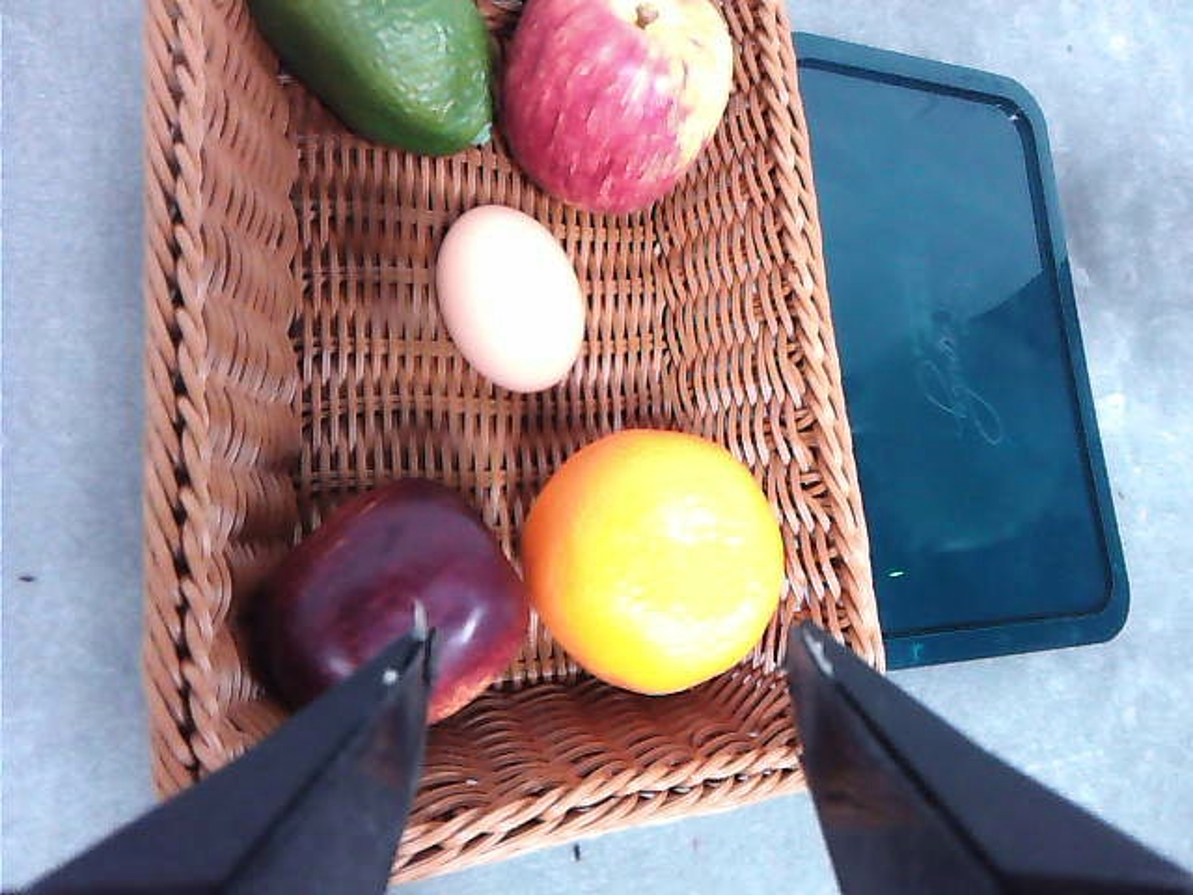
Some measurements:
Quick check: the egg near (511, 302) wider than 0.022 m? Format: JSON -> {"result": true}
